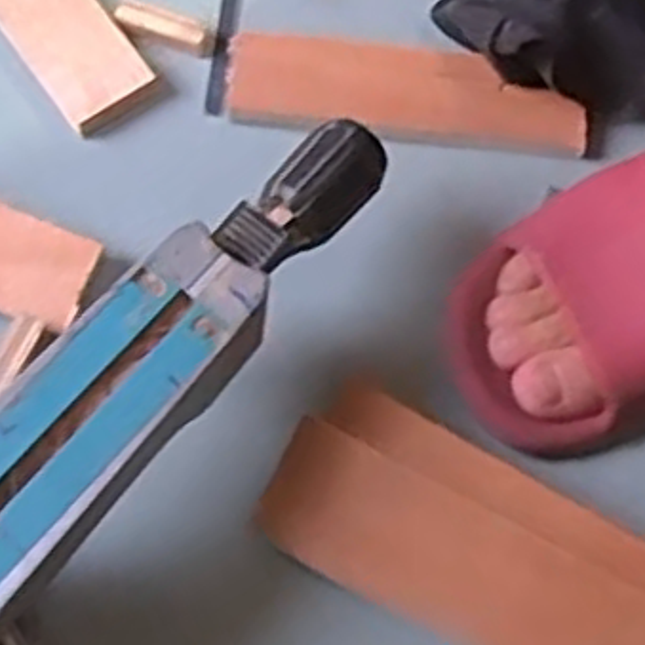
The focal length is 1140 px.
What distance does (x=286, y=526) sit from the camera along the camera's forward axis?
504 mm

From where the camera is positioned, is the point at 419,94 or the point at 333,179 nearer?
the point at 333,179

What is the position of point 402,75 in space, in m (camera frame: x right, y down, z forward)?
(0.043, -0.134, 0.616)

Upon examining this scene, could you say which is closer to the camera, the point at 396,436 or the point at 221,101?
the point at 396,436

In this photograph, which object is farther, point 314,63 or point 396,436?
point 314,63

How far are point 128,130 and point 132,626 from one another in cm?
25.9

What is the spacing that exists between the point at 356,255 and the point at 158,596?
0.20m

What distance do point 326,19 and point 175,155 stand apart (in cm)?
11.9

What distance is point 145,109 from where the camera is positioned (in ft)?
2.00

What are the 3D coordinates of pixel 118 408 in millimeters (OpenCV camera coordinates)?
(-81, 34, 447)

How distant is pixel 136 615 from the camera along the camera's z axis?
0.53m

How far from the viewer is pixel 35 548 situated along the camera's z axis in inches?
16.77

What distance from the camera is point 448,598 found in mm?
495

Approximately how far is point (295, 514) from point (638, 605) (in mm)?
148

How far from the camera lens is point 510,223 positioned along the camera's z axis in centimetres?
61.0

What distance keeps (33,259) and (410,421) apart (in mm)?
200

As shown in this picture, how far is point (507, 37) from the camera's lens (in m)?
0.57

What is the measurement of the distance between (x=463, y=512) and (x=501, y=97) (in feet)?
0.77

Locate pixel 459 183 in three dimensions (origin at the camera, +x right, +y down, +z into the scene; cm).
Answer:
(7.2, -7.4, 60.8)

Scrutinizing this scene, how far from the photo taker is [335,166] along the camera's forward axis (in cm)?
51.8

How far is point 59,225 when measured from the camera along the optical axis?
564 millimetres
